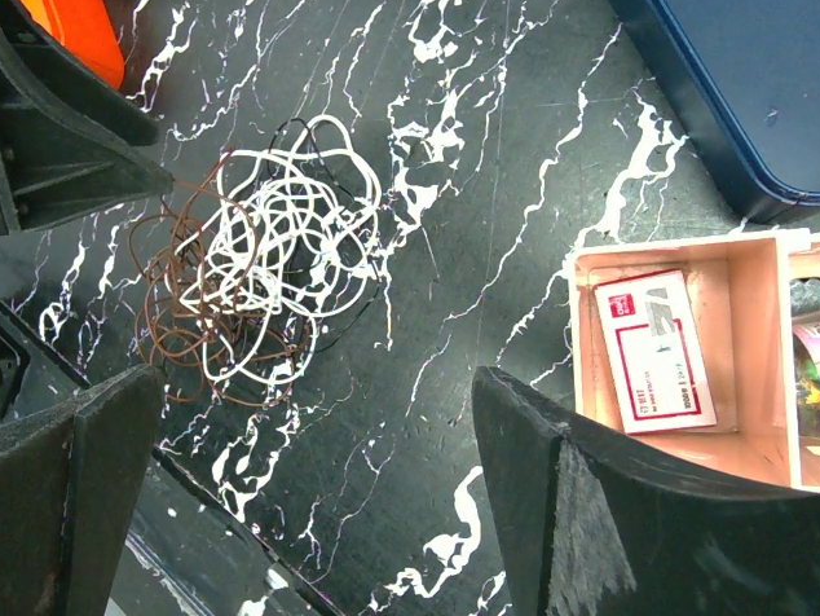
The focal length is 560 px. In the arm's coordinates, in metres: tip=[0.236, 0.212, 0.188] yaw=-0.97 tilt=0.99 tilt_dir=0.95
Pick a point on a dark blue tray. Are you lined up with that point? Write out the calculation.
Dark blue tray: pixel (770, 62)
Going straight down, the gripper lands at: (474, 351)
Gap right in the image ≈ 0.134 m
Gap up in the image ≈ 0.128 m
Image right, in the arm's axes = (cos(yaw), sin(yaw)) = (cos(-0.97), sin(-0.97)) = (0.565, -0.825)
Image up, in the arm's axes = (-sin(yaw), cos(yaw)) = (0.825, 0.565)
Move = gap right × image right + gap up × image up = 0.134 × (0.565, -0.825) + 0.128 × (0.825, 0.565) = (0.181, -0.038) m
New position = tip + move = (0.236, 0.212) + (0.181, -0.038) = (0.417, 0.174) m
Distance to move = √(0.181² + (-0.038)²) = 0.185 m
Lined up (within 0.02 m)? 0.185 ≥ 0.02, so no
